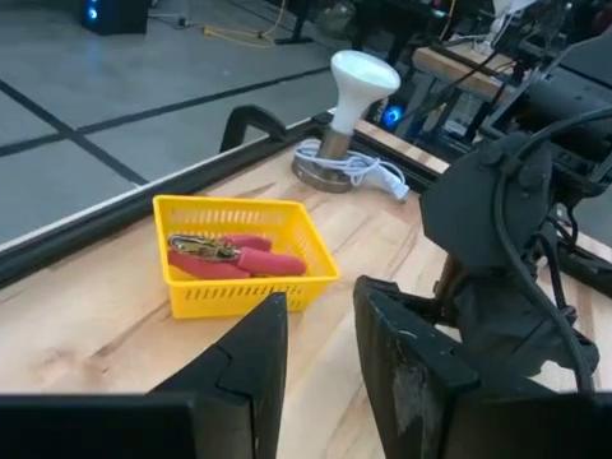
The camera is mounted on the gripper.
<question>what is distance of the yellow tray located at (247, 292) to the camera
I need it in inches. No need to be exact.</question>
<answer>14 in</answer>
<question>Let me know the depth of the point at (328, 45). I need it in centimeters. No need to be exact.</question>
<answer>467 cm</answer>
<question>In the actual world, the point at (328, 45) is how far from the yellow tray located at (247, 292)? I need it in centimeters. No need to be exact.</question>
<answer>483 cm</answer>
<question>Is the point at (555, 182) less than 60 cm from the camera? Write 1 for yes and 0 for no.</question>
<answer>1</answer>
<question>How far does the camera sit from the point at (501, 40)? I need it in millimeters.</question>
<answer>2123 mm</answer>
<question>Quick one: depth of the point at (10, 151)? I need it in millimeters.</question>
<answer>1811 mm</answer>
